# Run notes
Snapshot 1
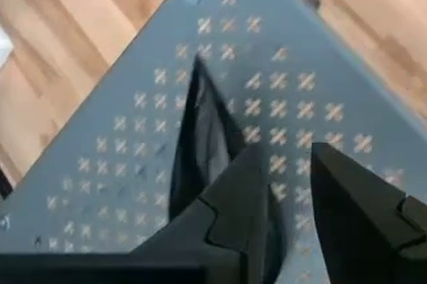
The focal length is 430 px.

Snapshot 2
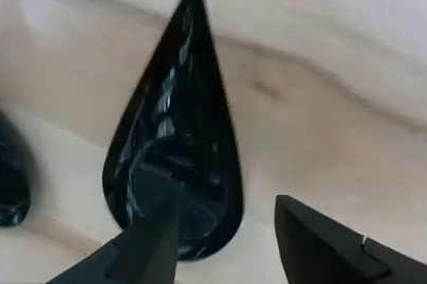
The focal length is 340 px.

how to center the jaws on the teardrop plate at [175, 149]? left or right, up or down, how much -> left 1.9 centimetres, then up 2.1 centimetres
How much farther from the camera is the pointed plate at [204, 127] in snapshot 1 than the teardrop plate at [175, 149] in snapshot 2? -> 7.2 centimetres
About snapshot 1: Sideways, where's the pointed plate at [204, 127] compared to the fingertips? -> left 3.2 centimetres
